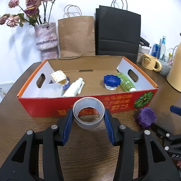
Is the black bag at 118,32 or is the white spray bottle at 75,87 the farther one from the camera? That would be the black bag.
Which of these is closer to the viewer: the blue cap at 111,80 or the red cardboard box at 116,103? Looks like the red cardboard box.
The cream square lid at 58,76 or the grey tape roll at 89,113: which one is nearer the camera? The closer one is the grey tape roll.
need distance the black bag at 118,32 to the cream square lid at 58,76
No need to be exact. Close to 37 cm.
Please report the distance between the lens and the pink vase at 46,37. No need to be exact. The depth is 32 cm.
